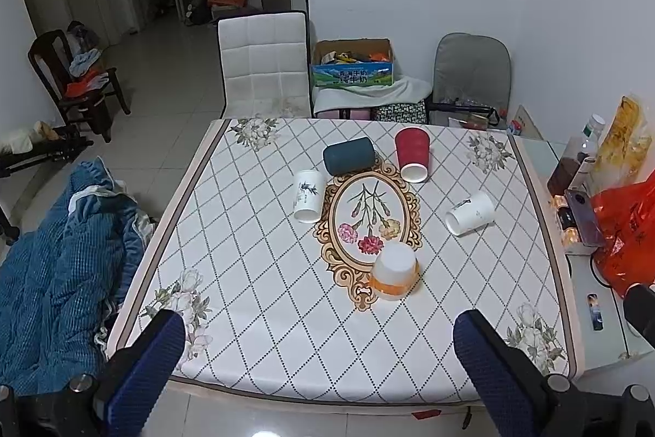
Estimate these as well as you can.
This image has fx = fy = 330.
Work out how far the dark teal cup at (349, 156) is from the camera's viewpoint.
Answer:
71.5 centimetres.
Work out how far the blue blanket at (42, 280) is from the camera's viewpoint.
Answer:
89.3 centimetres.
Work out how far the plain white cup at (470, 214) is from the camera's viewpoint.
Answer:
60.1 centimetres.
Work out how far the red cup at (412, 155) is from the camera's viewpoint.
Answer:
70.3 centimetres.
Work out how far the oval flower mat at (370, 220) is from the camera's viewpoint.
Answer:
66.7 centimetres.
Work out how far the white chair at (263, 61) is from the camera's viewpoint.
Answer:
137.5 centimetres.
